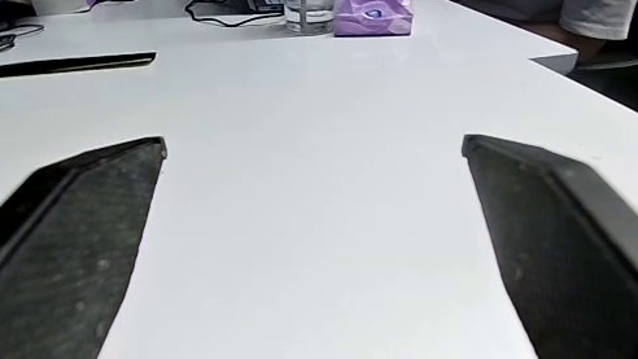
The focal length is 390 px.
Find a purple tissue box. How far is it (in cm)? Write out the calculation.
Position in the image: (374, 7)
Edges: (335, 8), (410, 8)
Apparent span = 410 - 335 = 75 px
Real span ≈ 11.2 cm
Distance from the camera = focal length × real span / apparent span = 390 × 11.2 / 75 = 58.2 cm
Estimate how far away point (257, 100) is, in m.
0.409
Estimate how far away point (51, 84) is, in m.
0.448
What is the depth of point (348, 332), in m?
0.188
